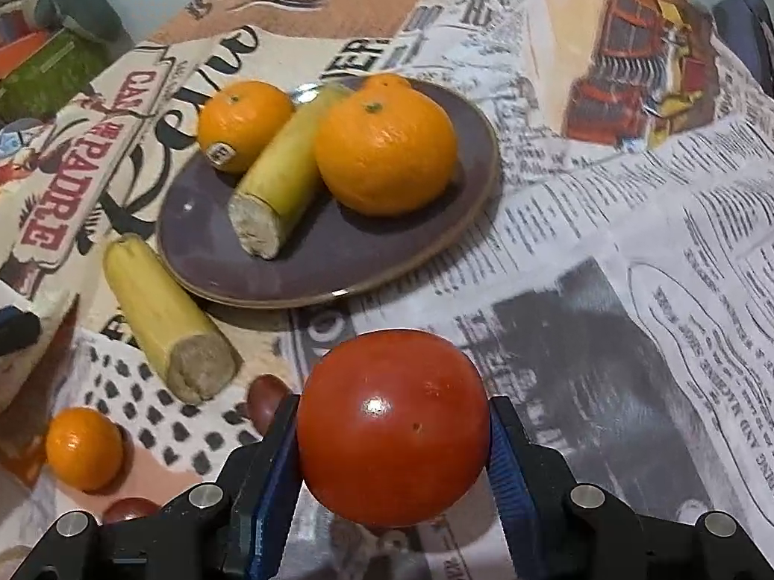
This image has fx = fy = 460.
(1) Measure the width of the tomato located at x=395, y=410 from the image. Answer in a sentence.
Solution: The tomato located at x=395, y=410 measures 0.04 m across.
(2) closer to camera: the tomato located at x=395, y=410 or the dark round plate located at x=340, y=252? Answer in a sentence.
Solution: Comparing the tomato located at x=395, y=410 and the dark round plate located at x=340, y=252, the smaller distance from the camera belongs to the tomato.
